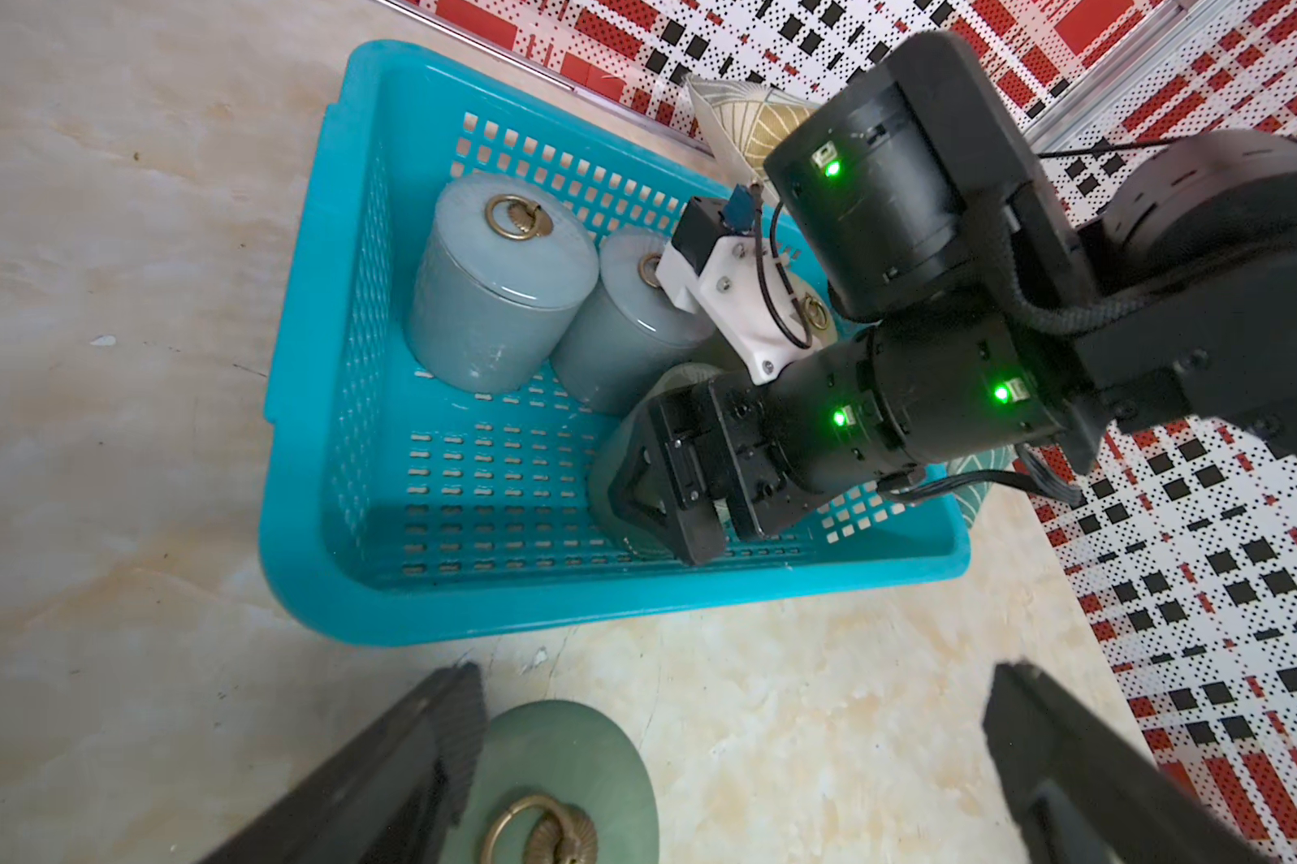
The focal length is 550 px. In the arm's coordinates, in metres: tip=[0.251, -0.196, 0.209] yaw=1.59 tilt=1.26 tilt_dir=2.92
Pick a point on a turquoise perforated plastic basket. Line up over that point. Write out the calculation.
Turquoise perforated plastic basket: at (535, 611)
Spot straight below the gripper: (514, 776)
Offset right in the picture ≈ -0.009 m (as if seen from straight overhead; perspective puts the point's pixel right of the landing spot)
Offset up in the picture ≈ 0.039 m
Picture right, in the arm's axes = (cos(yaw), sin(yaw)) = (cos(1.59), sin(1.59)) = (-0.019, 1.000)
Picture up, in the arm's axes = (-sin(yaw), cos(yaw)) = (-1.000, -0.019)
Move = offset right × picture right + offset up × picture up = -0.009 × (-0.019, 1.000) + 0.039 × (-1.000, -0.019) = (-0.039, -0.010) m
Target = tip + move = (0.251, -0.196) + (-0.039, -0.010) = (0.212, -0.206) m
Length of the move = √((-0.039)² + (-0.010)²) = 0.040 m
Already lined up (within 0.02 m)? 0.040 ≥ 0.02, so no
